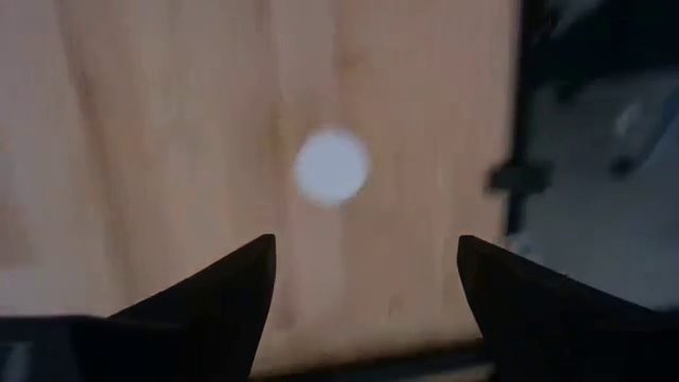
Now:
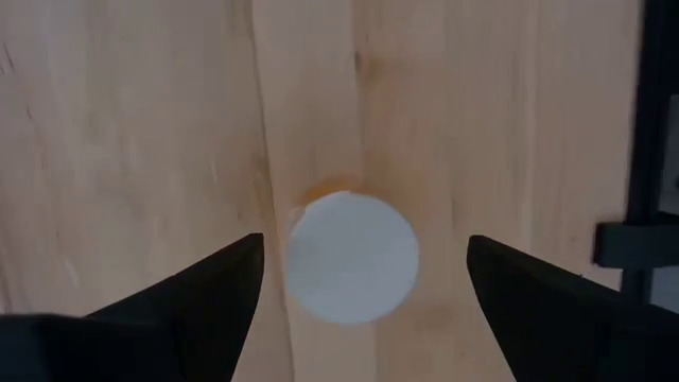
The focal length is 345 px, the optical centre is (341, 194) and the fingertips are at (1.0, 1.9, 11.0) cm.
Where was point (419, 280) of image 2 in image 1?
[370, 184]
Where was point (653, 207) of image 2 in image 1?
[528, 155]
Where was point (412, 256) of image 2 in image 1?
[363, 166]
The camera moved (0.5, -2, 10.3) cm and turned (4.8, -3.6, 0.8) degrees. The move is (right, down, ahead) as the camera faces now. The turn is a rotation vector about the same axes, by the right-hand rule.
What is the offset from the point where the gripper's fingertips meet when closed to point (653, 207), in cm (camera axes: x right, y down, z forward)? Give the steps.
In image 1: (528, 155)
Lens distortion: small
With the camera's turn undone = (528, 155) rotated by (-4.8, 3.6, -0.8) degrees = (555, 180)
Shift in x = 555 - 653 = -98 px
Pixels from centre = 555 - 341 = 214 px
Depth = (focal length * move right - pixels from centre * move ahead) / shift = (345 * 0.5 - 214 * 10.3) / (-98) = (172.5 - 2204.2) / (-98) = -2031.7 / (-98) = 20.7 cm
Right of the camera: about 19.0 cm
Down from the camera: about 0.8 cm
Offset = (right, down, depth) - fingertips = (19.0, 0.8, 20.7) - (1.0, 1.9, 11.0) = (18.0, -1.1, 9.7) cm
Between the fingers? no
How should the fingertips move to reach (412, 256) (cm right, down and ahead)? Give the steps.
In image 1: (363, 166)
Lens distortion: small
With the camera's turn undone = (363, 166) rotated by (-4.8, 3.6, -0.8) degrees = (385, 194)
Shift in y = 194 - 256 = -62 px
Pixels from centre = 194 - 194 = 0 px
Depth = (focal length * move down - pixels from centre * move ahead) / shift = (345 * (-2) - 0 * 10.3) / (-62) = (-690 - 0) / (-62) = -690 / (-62) = 11.1 cm
Right of the camera = (x - centre x) * depth / focal length = (412 - 341) * 11.1 / 345 = 2.3 cm
Down from the camera = (y - centre y) * depth / focal length = (256 - 194) * 11.1 / 345 = 2.0 cm
Offset = (right, down, depth) - fingertips = (2.3, 2.0, 11.1) - (1.0, 1.9, 11.0) = (1.3, 0.1, 0.1) cm
Between the fingers? yes
